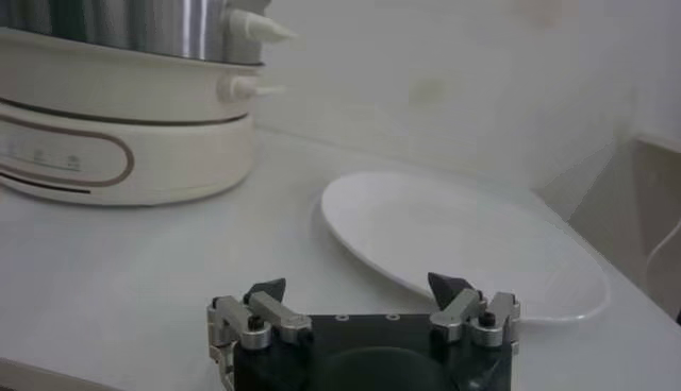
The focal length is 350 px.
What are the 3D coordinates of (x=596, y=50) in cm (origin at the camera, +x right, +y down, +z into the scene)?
(44.4, -26.6, 60.9)

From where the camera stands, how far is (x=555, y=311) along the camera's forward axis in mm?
296

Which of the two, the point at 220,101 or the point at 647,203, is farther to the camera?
the point at 647,203

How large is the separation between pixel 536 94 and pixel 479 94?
0.103 meters

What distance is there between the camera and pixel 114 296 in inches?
9.54

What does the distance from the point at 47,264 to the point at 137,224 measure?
7.8 cm

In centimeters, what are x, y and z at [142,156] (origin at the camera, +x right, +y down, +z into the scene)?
(-18.5, -4.2, 32.1)

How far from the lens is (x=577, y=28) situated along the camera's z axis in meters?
0.601

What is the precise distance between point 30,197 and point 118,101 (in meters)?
0.143

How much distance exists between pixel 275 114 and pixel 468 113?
387 millimetres

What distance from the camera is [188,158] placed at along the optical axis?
1.150 ft

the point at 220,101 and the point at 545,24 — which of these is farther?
the point at 545,24

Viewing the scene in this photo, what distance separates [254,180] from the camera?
47.8 cm

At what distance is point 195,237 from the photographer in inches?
12.88

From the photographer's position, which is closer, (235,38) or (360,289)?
(360,289)

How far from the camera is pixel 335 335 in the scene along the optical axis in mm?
150

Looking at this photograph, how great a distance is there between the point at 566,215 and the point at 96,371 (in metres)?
0.802

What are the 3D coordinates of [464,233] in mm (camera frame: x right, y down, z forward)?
(152, 39, 439)

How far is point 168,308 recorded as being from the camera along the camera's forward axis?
243 mm

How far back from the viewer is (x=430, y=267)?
35.0 cm

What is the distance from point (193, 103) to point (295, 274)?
189mm

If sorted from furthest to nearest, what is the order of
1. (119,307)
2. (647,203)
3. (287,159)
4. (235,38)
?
(647,203)
(287,159)
(235,38)
(119,307)

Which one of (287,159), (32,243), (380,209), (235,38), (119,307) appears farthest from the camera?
(287,159)
